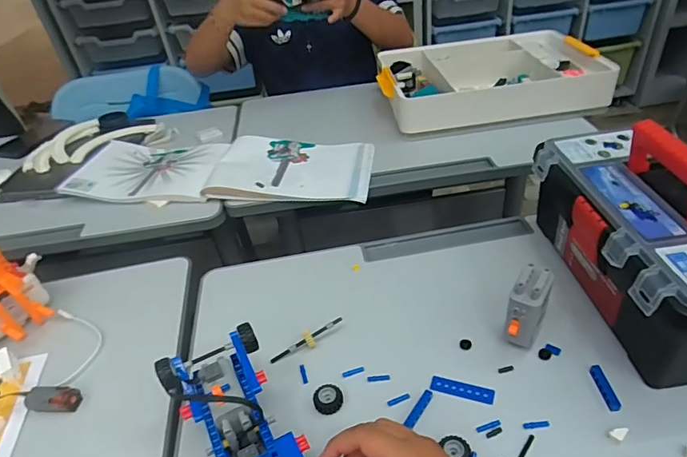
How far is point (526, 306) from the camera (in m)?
0.468
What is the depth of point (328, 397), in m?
0.468
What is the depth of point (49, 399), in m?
0.484
